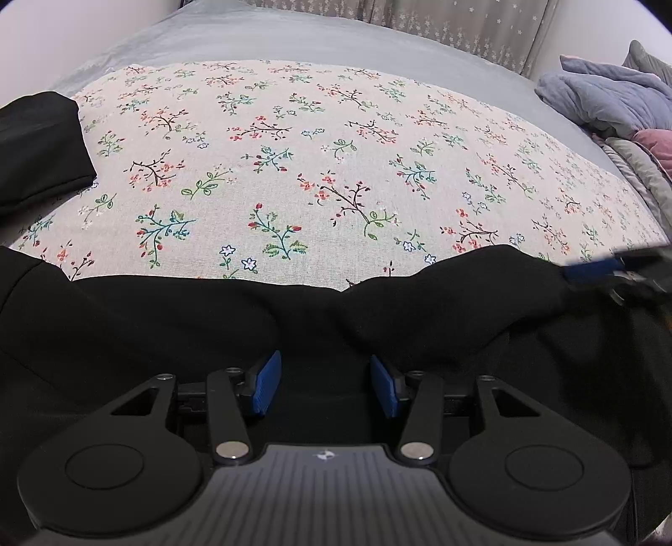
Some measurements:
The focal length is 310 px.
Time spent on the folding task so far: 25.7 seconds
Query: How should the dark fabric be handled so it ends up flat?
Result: Grip the edges and smooth gently
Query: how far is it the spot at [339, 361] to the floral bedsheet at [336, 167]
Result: About 15.3 centimeters
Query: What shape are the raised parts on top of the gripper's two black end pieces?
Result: They are round, like flat discs.
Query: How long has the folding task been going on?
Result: 25.7 seconds
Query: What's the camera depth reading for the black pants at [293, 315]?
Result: About 13.5 centimeters
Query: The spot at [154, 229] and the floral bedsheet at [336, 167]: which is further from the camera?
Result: The floral bedsheet at [336, 167]
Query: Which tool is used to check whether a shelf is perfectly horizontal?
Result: A spirit level
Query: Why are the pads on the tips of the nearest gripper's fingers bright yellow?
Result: They aren't yellow; they're blue.
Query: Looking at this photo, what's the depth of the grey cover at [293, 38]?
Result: About 49.2 centimeters
